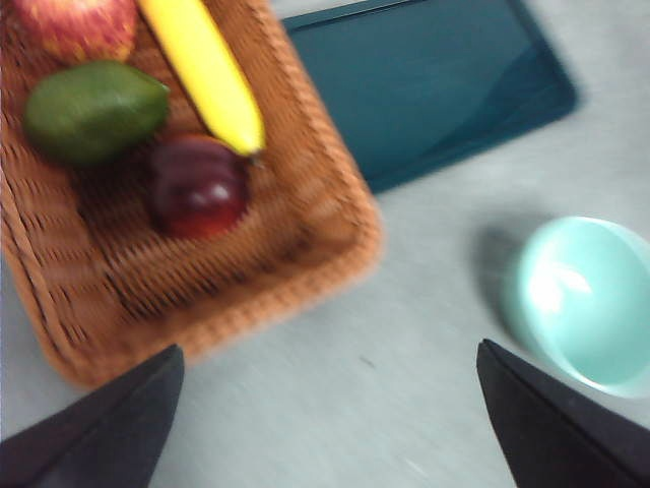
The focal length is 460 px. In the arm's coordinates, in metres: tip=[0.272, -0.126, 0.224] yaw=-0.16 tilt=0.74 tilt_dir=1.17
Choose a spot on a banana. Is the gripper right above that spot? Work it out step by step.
Banana: pixel (204, 70)
Where the gripper would land: (272, 392)
Error right in the image ≈ -0.057 m
Error up in the image ≈ 0.198 m
Image right, in the arm's axes = (cos(yaw), sin(yaw)) = (cos(-0.16), sin(-0.16)) = (0.987, -0.159)
Image up, in the arm's axes = (-sin(yaw), cos(yaw)) = (0.159, 0.987)
Move = error right × image right + error up × image up = -0.057 × (0.987, -0.159) + 0.198 × (0.159, 0.987) = (-0.025, 0.204) m
Goal = tip + move = (0.272, -0.126) + (-0.025, 0.204) = (0.247, 0.078) m
Length of the move = √((-0.025)² + 0.204²) = 0.206 m
Lined up (within 0.02 m)? 0.206 ≥ 0.02, so no
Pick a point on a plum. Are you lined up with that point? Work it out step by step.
Plum: pixel (197, 187)
Where the gripper would land: (272, 392)
Error right in the image ≈ -0.054 m
Error up in the image ≈ 0.107 m
Image right, in the arm's axes = (cos(yaw), sin(yaw)) = (cos(-0.16), sin(-0.16)) = (0.987, -0.159)
Image up, in the arm's axes = (-sin(yaw), cos(yaw)) = (0.159, 0.987)
Move = error right × image right + error up × image up = -0.054 × (0.987, -0.159) + 0.107 × (0.159, 0.987) = (-0.036, 0.114) m
Goal = tip + move = (0.272, -0.126) + (-0.036, 0.114) = (0.236, -0.012) m
Length of the move = √((-0.036)² + 0.114²) = 0.120 m
Lined up (within 0.02 m)? 0.120 ≥ 0.02, so no
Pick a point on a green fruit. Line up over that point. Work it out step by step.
Green fruit: pixel (93, 109)
Where the gripper would land: (272, 392)
Error right in the image ≈ -0.116 m
Error up in the image ≈ 0.155 m
Image right, in the arm's axes = (cos(yaw), sin(yaw)) = (cos(-0.16), sin(-0.16)) = (0.987, -0.159)
Image up, in the arm's axes = (-sin(yaw), cos(yaw)) = (0.159, 0.987)
Move = error right × image right + error up × image up = -0.116 × (0.987, -0.159) + 0.155 × (0.159, 0.987) = (-0.090, 0.171) m
Goal = tip + move = (0.272, -0.126) + (-0.090, 0.171) = (0.182, 0.045) m
Length of the move = √((-0.090)² + 0.171²) = 0.193 m
Lined up before the move (within 0.02 m)? 0.193 ≥ 0.02, so no
